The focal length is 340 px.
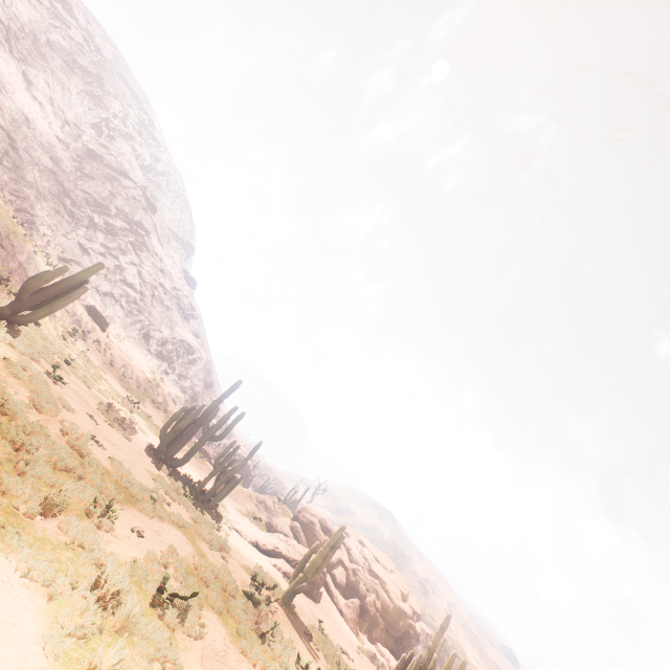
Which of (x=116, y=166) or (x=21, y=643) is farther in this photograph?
(x=116, y=166)

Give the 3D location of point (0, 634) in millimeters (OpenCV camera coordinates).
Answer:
(-3403, 3051, 3408)

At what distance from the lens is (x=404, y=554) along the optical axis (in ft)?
244

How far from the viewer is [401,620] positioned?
71.9 ft

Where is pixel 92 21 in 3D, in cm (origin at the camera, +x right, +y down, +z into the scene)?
(-4820, -6236, 6662)

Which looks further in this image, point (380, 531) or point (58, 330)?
point (380, 531)

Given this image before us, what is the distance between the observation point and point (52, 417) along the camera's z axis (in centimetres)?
868

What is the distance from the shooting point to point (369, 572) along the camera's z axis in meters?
24.4

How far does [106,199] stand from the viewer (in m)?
47.3

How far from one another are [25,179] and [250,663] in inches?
1826

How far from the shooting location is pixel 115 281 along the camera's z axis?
41.4 metres

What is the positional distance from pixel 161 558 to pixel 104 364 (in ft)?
71.5

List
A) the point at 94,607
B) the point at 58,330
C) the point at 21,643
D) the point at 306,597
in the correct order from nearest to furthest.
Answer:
the point at 21,643 < the point at 94,607 < the point at 306,597 < the point at 58,330

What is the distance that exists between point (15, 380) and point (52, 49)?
239ft

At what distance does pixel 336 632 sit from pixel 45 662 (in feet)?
57.1

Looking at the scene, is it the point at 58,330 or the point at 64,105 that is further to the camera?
the point at 64,105

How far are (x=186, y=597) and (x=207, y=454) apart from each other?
82.6ft

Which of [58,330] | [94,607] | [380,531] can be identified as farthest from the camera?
[380,531]

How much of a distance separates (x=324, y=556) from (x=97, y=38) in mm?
97359

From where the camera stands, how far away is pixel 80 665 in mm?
3850

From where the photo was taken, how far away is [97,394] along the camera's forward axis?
17922 millimetres

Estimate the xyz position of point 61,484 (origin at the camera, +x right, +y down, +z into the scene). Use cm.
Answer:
(-562, 306, 688)

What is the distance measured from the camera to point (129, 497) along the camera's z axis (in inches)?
350
